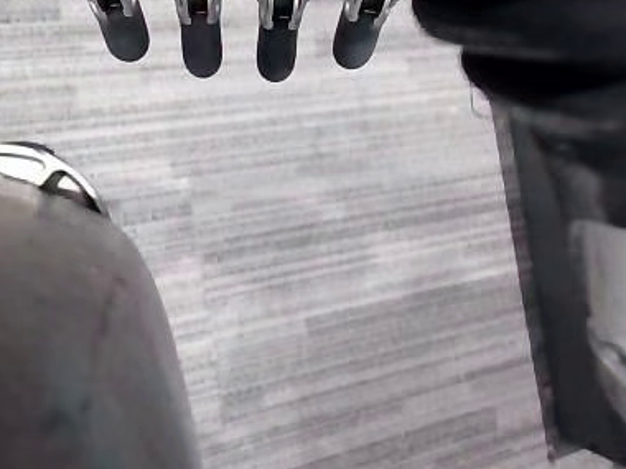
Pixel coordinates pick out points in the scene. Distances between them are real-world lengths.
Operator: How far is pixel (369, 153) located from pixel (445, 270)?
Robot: Looks like 19.4 centimeters.
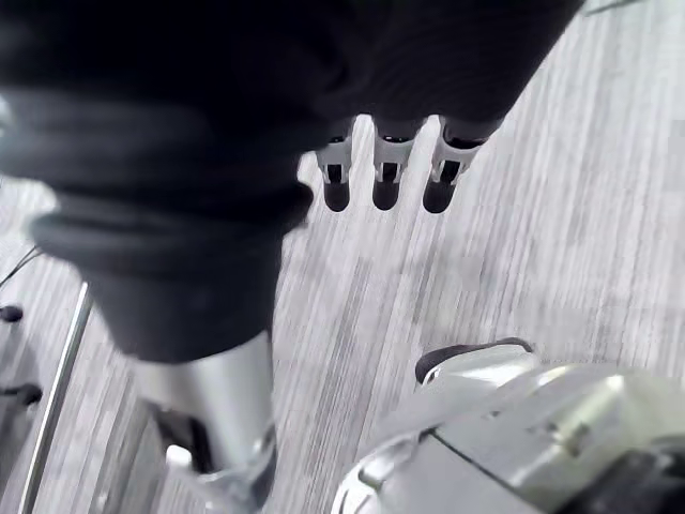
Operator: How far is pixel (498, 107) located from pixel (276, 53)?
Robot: Looks like 6.2 centimeters.
